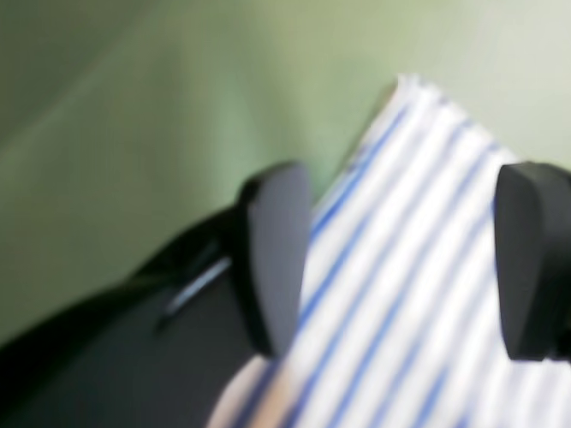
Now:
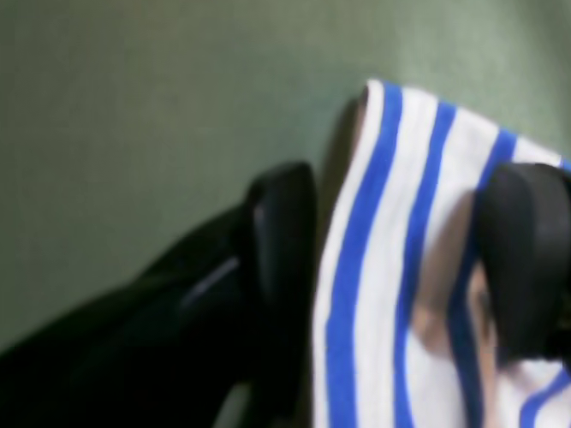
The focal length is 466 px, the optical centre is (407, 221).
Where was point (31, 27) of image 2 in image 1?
out of view
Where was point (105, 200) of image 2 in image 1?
hidden
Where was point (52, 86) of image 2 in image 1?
out of view
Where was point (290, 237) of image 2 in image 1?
on the gripper
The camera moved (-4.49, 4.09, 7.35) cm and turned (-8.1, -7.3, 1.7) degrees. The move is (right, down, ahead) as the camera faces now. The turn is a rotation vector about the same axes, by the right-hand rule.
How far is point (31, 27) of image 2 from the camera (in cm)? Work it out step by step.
Same point in image 1: out of view, so can't triangulate
Depth ≈ 11.5 cm
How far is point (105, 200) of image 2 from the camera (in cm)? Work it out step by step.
Same point in image 1: hidden, so can't triangulate
Depth ≈ 11.2 cm
